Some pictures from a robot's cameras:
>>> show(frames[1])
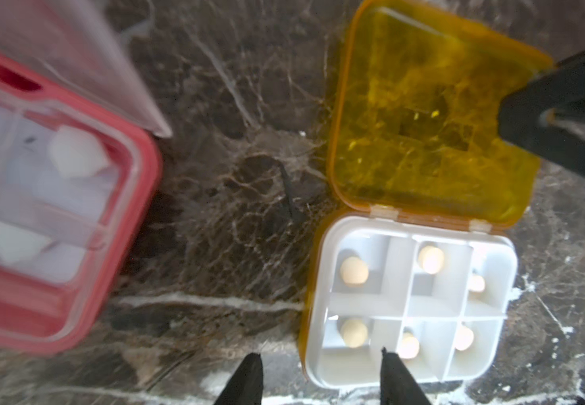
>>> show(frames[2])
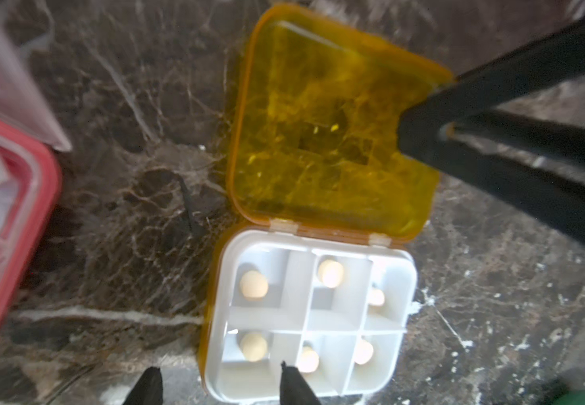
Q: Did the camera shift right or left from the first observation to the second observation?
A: right
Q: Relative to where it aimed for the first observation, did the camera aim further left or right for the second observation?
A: right
